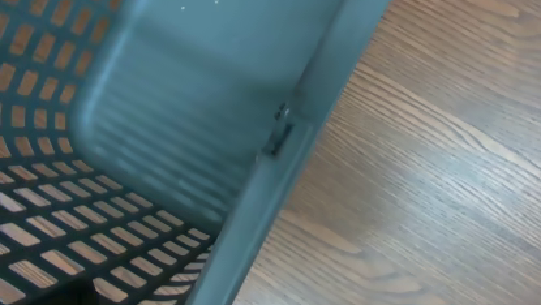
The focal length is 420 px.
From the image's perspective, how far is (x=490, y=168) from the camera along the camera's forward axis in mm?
394

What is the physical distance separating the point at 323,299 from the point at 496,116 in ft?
0.826

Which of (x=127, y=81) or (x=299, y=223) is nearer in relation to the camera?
(x=299, y=223)

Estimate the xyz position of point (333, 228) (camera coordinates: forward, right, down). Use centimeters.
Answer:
(42.9, 6.4, 7.8)

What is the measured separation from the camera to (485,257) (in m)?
0.393

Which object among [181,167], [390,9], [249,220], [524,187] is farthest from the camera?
[181,167]

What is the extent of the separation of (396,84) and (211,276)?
0.324 m

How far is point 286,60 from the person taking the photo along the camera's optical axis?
441 millimetres

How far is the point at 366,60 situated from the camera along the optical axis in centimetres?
42.4

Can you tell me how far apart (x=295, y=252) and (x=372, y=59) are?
0.213 metres

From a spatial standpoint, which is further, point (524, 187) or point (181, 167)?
point (181, 167)

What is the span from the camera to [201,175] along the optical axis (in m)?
0.458

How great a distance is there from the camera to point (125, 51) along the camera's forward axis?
48.3cm

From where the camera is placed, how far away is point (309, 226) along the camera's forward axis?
17.11 inches

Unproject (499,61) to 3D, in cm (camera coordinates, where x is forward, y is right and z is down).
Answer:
(39.6, 22.7, -9.0)

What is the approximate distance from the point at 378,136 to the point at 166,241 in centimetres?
22.4

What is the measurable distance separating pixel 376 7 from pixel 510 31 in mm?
322

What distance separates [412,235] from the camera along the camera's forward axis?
41.0 centimetres

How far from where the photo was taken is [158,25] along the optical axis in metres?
0.475

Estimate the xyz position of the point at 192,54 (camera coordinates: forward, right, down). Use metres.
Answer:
(0.465, -0.082, -0.105)

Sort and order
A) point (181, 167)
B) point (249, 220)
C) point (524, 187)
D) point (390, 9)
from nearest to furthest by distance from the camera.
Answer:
point (249, 220), point (524, 187), point (390, 9), point (181, 167)

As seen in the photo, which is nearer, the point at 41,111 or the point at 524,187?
the point at 524,187
